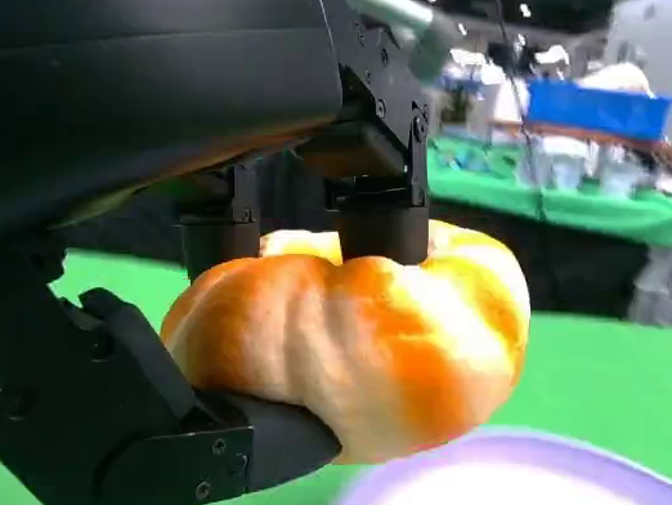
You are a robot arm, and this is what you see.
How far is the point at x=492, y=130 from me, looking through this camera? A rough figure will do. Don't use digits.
One thousand one hundred fifty-nine millimetres
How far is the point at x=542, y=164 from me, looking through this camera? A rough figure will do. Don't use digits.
Seven hundred eighty-one millimetres
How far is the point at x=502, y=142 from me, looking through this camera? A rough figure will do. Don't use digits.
One thousand two hundred sixty-eight millimetres
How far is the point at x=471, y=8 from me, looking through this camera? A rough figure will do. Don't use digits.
Four thousand three hundred sixty-nine millimetres
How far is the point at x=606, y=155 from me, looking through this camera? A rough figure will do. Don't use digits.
Eight hundred thirty millimetres
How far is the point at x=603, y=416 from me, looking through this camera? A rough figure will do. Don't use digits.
Three hundred twenty-two millimetres
